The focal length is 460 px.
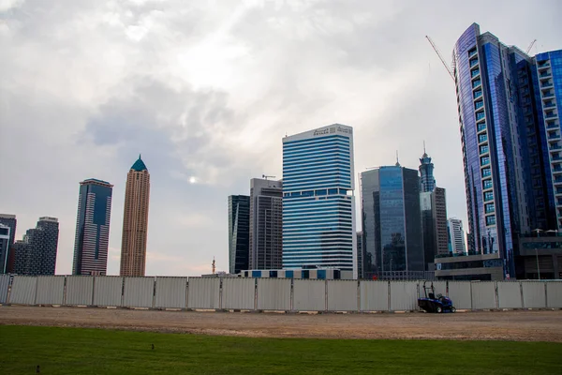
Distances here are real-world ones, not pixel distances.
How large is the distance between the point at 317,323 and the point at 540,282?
125 feet

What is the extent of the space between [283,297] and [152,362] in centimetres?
3056

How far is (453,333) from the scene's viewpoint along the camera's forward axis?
2620 centimetres

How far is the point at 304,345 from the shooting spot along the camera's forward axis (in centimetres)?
1847

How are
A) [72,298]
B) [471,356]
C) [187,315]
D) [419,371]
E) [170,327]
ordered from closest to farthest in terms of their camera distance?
[419,371], [471,356], [170,327], [187,315], [72,298]

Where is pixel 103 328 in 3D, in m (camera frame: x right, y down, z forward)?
(-9.88, 7.85, 25.41)

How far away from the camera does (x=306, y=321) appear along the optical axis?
3534cm

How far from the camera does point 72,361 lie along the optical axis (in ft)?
46.0

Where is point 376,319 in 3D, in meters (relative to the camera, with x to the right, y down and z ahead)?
(7.93, 10.98, 38.06)

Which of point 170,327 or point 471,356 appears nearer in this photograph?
point 471,356

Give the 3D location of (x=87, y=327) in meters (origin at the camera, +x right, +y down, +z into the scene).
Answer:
(-10.91, 7.90, 25.73)

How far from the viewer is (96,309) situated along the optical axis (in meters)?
42.2

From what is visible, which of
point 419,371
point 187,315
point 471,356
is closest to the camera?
point 419,371

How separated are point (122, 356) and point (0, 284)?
133ft

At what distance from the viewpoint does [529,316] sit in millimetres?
42375

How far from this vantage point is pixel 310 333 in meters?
25.7

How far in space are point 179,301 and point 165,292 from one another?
169 centimetres

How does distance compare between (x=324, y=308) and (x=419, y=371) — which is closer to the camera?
(x=419, y=371)

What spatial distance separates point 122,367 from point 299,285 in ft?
105

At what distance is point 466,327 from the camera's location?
30.0 m

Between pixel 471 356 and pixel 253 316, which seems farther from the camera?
pixel 253 316

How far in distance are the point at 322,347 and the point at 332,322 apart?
17.0 meters

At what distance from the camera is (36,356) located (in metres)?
14.5
